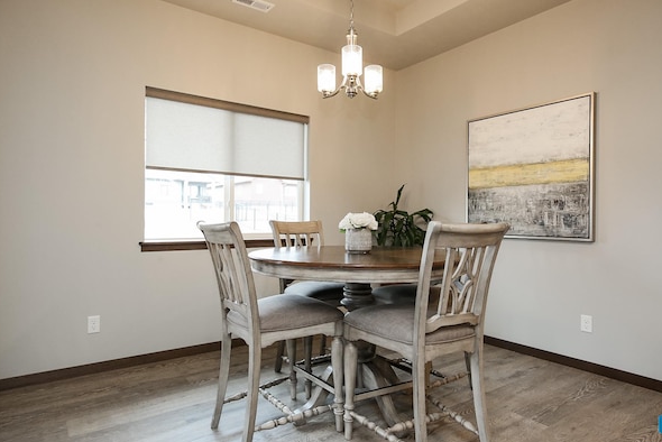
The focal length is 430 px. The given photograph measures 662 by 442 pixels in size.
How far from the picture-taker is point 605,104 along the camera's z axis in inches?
112

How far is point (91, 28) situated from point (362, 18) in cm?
196

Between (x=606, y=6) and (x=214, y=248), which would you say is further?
(x=606, y=6)

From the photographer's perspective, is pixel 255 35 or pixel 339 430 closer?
pixel 339 430

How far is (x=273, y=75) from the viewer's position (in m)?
3.65

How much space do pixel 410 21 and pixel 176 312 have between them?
295 centimetres

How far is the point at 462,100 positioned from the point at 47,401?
3.73 meters

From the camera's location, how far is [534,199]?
3230mm

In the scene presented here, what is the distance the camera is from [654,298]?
8.57ft

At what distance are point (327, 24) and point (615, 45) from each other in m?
2.05

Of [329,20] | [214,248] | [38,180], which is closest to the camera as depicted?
[214,248]

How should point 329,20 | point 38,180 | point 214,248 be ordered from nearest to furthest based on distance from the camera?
point 214,248, point 38,180, point 329,20

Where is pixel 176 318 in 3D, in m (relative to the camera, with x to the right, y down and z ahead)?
(-1.14, 0.72, 3.19)

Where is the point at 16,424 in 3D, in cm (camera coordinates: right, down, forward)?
(-155, 101, 213)

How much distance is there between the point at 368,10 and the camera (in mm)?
3449

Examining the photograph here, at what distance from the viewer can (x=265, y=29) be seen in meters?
3.54

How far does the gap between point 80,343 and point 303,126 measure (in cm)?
241

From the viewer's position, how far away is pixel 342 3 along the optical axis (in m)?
3.29

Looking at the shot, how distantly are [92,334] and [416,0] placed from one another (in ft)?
11.3

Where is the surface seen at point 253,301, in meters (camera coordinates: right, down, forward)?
(-0.33, 0.34, 1.80)

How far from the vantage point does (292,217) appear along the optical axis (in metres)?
3.88

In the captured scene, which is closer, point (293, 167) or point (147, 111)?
point (147, 111)

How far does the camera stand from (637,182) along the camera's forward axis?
8.80 ft
